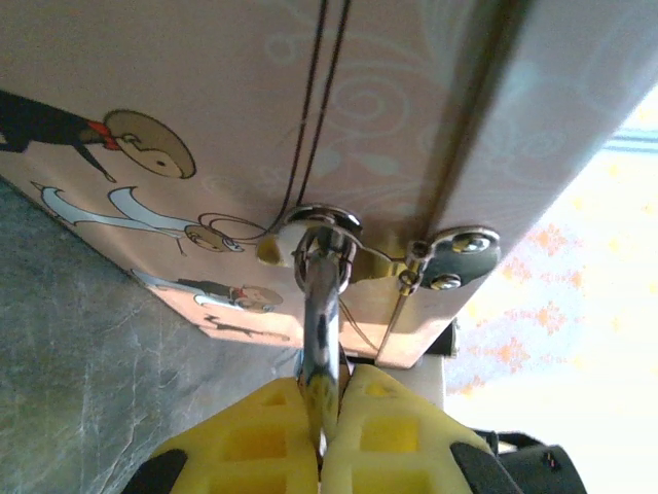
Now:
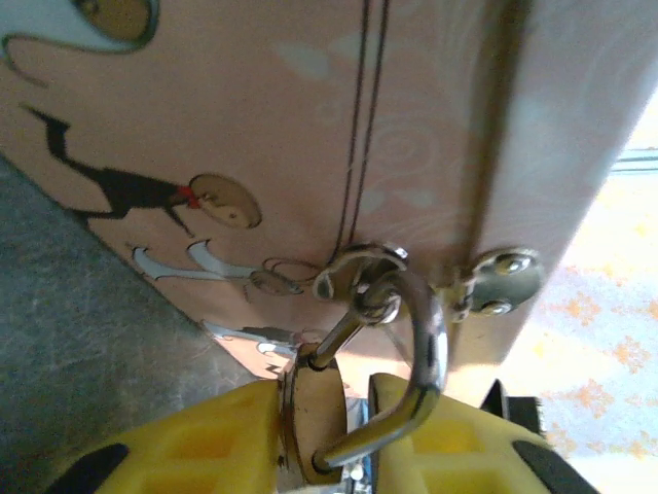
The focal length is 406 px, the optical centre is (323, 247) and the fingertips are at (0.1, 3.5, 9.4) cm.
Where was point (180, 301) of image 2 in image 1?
[104, 248]
